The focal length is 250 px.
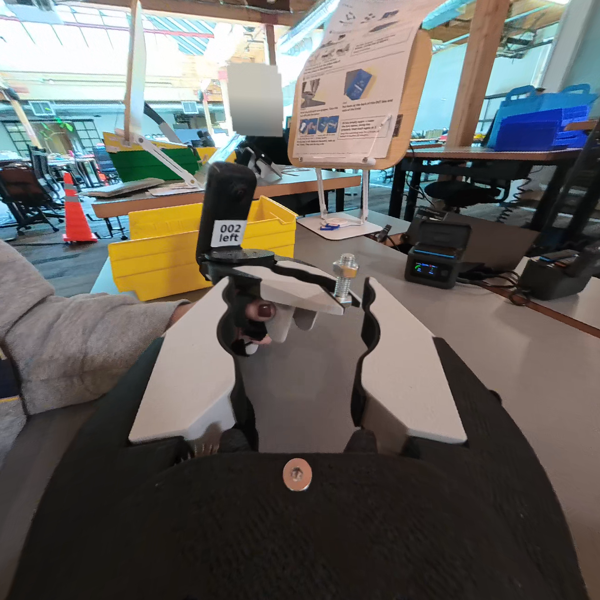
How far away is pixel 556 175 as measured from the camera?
143.8 cm

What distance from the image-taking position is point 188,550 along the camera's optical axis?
1.61 inches

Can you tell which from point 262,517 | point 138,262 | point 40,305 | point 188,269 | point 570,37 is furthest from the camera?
point 570,37

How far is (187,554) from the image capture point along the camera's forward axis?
41 millimetres

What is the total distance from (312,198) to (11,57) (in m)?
7.074

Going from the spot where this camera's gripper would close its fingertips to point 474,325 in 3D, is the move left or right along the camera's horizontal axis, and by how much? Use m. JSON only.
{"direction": "right", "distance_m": 0.221}

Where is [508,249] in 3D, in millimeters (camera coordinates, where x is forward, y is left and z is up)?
(448, -371, 90)

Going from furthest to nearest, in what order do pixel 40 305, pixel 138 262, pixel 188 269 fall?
pixel 188 269
pixel 138 262
pixel 40 305

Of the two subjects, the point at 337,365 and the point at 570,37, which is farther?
the point at 570,37

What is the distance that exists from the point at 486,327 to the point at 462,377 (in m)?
0.302

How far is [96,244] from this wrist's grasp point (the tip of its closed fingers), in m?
3.525

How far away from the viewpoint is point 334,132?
23.84 inches

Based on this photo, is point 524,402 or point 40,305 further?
point 40,305

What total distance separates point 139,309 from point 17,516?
0.170 meters

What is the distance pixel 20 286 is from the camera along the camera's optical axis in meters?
0.251

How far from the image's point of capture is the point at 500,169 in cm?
142.5

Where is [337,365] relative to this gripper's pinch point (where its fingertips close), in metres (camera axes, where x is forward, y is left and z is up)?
(0.120, -0.041, -0.085)

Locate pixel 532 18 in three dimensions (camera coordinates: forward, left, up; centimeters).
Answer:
(319.7, -295.9, 357.0)

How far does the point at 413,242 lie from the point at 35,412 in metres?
0.698

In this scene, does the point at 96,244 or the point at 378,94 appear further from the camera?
the point at 96,244

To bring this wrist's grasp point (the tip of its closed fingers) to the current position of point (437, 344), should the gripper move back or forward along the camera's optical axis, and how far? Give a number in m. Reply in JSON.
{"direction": "back", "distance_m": 0.066}

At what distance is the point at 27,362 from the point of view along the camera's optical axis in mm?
230

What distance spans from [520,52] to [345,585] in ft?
18.316

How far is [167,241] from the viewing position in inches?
14.30

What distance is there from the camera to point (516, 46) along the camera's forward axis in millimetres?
3419

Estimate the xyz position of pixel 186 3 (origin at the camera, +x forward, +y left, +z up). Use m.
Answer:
(4.299, 1.934, 5.061)

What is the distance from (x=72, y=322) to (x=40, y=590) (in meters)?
0.280
